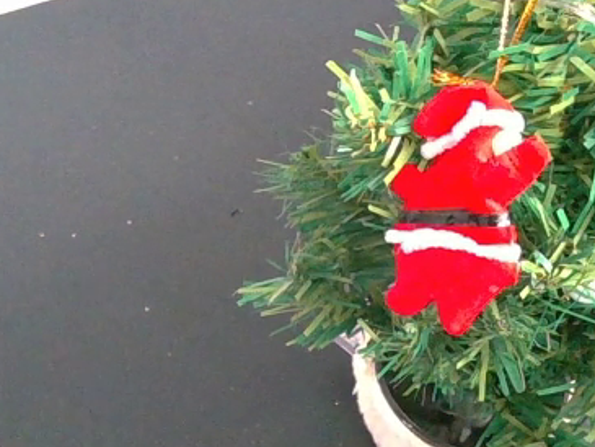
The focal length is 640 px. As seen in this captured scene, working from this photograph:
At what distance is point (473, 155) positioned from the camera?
0.139 m

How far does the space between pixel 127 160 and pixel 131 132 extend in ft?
0.100

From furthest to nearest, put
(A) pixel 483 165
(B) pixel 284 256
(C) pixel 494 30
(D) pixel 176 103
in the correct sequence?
(D) pixel 176 103
(B) pixel 284 256
(C) pixel 494 30
(A) pixel 483 165

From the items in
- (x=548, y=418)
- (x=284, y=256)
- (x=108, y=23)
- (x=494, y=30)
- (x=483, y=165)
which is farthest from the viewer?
(x=108, y=23)

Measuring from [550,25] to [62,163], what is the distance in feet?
1.364

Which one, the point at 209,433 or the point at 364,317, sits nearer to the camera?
the point at 364,317

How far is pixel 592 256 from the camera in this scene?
5.08 inches

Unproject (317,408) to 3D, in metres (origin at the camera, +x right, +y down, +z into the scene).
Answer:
(0.011, 0.105, 0.360)

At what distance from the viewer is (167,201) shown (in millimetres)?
466

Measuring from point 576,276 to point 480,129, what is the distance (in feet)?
0.125

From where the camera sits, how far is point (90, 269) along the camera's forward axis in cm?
42.5

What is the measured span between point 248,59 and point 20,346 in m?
0.316

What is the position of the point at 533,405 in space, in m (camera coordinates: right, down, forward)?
(0.080, 0.061, 0.206)

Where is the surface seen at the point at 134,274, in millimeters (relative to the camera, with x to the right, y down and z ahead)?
(-103, 33, 422)

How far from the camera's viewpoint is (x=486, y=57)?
0.497 ft

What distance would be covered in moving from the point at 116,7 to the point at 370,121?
54.0cm

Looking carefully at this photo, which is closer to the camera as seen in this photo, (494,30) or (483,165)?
(483,165)

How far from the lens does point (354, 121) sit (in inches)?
6.14

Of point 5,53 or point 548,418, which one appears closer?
point 548,418

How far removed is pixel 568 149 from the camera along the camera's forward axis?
0.599 feet

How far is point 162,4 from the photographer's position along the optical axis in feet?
2.093

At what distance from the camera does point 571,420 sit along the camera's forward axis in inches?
7.23

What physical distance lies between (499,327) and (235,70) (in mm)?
439
